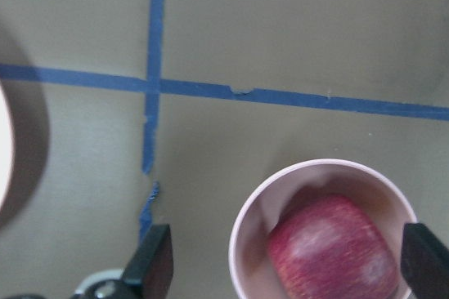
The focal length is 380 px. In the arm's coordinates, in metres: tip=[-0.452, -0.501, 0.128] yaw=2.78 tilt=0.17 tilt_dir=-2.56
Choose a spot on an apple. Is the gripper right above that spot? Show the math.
Apple: pixel (334, 261)
Where the gripper would land: (264, 190)
Gap right in the image ≈ 0.036 m
Gap up in the image ≈ -0.034 m
Image right, in the arm's axes = (cos(yaw), sin(yaw)) = (cos(2.78), sin(2.78)) = (-0.935, 0.354)
Image up, in the arm's axes = (-sin(yaw), cos(yaw)) = (-0.354, -0.935)
Move = gap right · image right + gap up · image up = 0.036 · (-0.935, 0.354) + (-0.034) · (-0.354, -0.935) = (-0.022, 0.045) m
Target = tip + move = (-0.452, -0.501) + (-0.022, 0.045) = (-0.474, -0.456) m
Length of the move = √((-0.022)² + 0.045²) = 0.050 m
Lined up (within 0.02 m)? 0.050 ≥ 0.02, so no
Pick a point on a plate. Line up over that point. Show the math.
Plate: pixel (1, 131)
Where the gripper would land: (264, 190)
Gap right in the image ≈ -0.166 m
Gap up in the image ≈ 0.042 m
Image right, in the arm's axes = (cos(yaw), sin(yaw)) = (cos(2.78), sin(2.78)) = (-0.935, 0.354)
Image up, in the arm's axes = (-sin(yaw), cos(yaw)) = (-0.354, -0.935)
Move = gap right · image right + gap up · image up = -0.166 · (-0.935, 0.354) + 0.042 · (-0.354, -0.935) = (0.140, -0.098) m
Target = tip + move = (-0.452, -0.501) + (0.140, -0.098) = (-0.312, -0.599) m
Length of the move = √(0.140² + (-0.098)²) = 0.171 m
Lined up before moving (within 0.02 m)? 0.171 ≥ 0.02, so no
